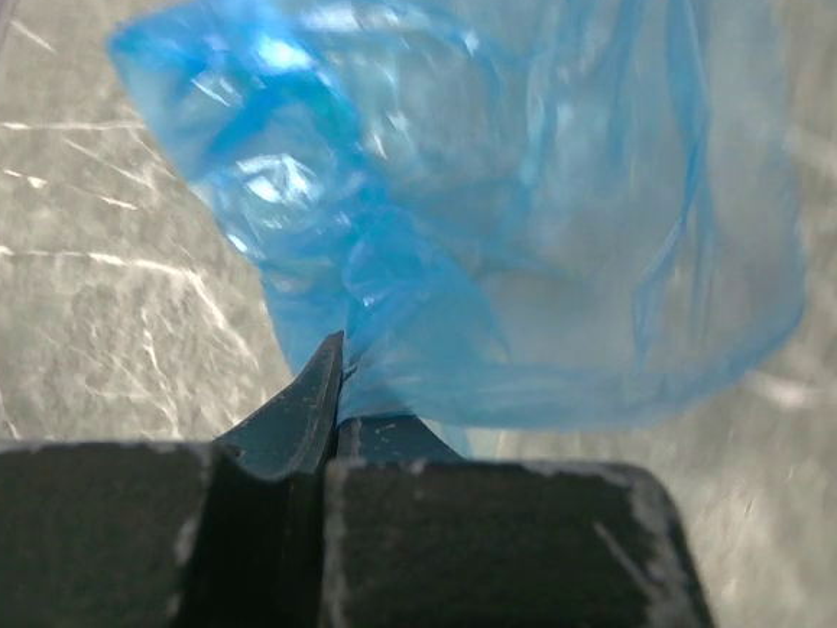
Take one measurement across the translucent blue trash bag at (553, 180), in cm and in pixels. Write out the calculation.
True size ≈ 34.1 cm
Opposite edges: (187, 180), (794, 180)
Size in pixels = 794 − 187 = 607 px
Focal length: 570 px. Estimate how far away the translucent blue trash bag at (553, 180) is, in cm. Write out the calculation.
Depth = focal length × true size / size in pixels = 570 × 34.1 / 607 = 32.0 cm
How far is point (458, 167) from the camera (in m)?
0.312
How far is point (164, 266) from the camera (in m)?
0.380
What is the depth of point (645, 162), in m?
0.285
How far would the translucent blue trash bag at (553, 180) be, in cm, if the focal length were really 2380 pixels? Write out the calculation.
Depth = focal length × true size / size in pixels = 2380 × 34.1 / 607 = 133.7 cm
